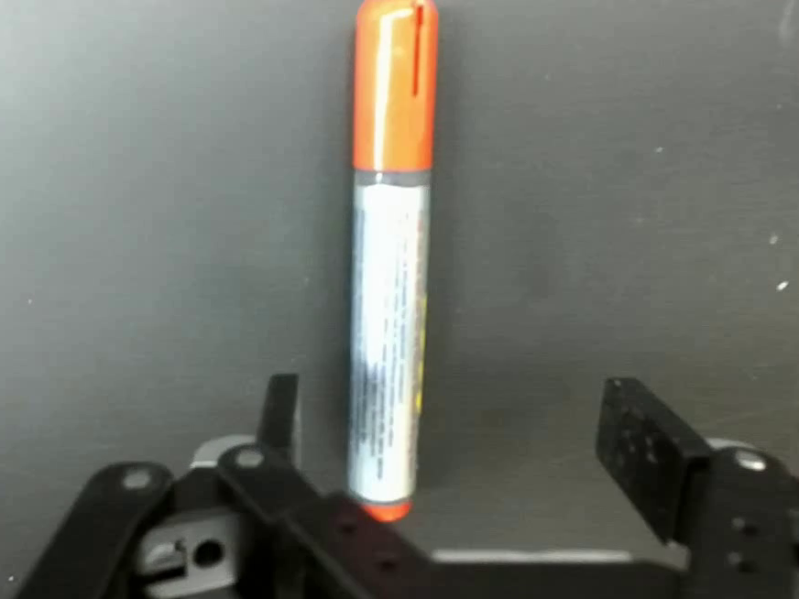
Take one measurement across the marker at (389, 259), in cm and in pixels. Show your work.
True span: about 1.8 cm
Endpoints: (352, 259), (428, 261)
Apparent span = sqrt((428 - 352)^2 + (261 - 259)^2) = 76 px
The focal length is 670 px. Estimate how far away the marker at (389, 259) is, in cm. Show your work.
Distance from the camera = focal length * true span / apparent span = 670 * 1.8 / 76 = 15.9 cm
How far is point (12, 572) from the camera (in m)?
0.208
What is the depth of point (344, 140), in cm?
16.5
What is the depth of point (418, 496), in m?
0.200
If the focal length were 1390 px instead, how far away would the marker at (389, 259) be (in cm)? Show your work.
Distance from the camera = focal length * true span / apparent span = 1390 * 1.8 / 76 = 32.9 cm
